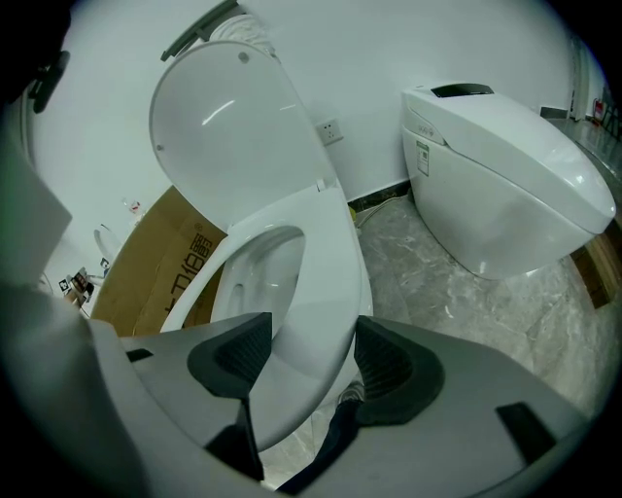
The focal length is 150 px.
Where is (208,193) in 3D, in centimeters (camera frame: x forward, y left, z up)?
(31.3, 26.1, 12.7)

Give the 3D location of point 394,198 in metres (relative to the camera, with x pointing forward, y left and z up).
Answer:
(0.734, -0.446, 0.247)

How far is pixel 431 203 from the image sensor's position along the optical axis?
17.26 inches

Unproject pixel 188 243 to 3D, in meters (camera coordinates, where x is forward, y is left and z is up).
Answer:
(0.439, 0.452, 0.000)

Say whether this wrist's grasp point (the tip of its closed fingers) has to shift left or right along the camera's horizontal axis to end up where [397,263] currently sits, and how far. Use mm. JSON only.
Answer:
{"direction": "right", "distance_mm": 358}

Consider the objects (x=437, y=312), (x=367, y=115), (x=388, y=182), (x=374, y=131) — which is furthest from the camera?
(x=388, y=182)

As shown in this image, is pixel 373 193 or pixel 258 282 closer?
pixel 258 282

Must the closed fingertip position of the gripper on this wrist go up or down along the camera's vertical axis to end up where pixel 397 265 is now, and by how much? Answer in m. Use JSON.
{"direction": "down", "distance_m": 0.034}

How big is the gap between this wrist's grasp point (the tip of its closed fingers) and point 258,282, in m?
0.34

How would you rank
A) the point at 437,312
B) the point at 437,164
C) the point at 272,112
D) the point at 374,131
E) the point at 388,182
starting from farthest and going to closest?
the point at 388,182, the point at 374,131, the point at 437,312, the point at 437,164, the point at 272,112

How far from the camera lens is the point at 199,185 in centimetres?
29.5

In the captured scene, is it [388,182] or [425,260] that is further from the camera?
[388,182]

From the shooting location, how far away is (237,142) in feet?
0.78

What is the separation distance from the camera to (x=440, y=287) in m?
0.43

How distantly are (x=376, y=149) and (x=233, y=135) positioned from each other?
1.844ft

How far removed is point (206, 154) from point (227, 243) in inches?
8.15

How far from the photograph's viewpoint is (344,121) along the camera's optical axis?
1.490 ft

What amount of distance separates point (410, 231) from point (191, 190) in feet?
2.67

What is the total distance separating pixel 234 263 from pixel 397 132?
753 mm

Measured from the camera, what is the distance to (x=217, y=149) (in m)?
0.24

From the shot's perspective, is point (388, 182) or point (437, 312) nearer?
point (437, 312)

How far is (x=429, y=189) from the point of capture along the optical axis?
0.40 m

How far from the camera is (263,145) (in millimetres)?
247

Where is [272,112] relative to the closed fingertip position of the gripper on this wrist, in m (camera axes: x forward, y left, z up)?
(0.096, 0.064, 0.284)

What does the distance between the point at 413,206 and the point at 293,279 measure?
68.1cm

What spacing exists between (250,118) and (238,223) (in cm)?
26.6

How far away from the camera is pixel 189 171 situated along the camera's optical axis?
26.7cm
